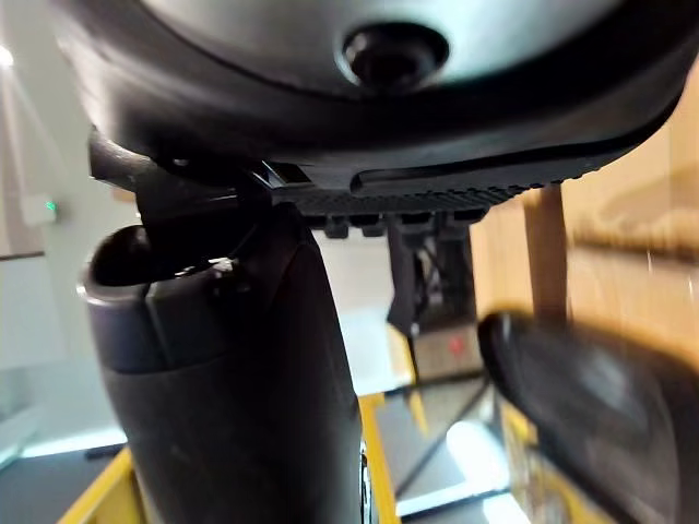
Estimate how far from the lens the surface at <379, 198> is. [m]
It's roughly 0.088 meters from the lens.
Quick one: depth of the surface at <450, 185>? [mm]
It's roughly 80 millimeters from the lens.
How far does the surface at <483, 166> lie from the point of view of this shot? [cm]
It's roughly 7.3 centimeters from the lens.
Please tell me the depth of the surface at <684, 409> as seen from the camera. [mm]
220 millimeters or so.
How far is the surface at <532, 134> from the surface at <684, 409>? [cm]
Best guess: 27.7 centimeters.
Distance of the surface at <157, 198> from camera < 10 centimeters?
Yes.
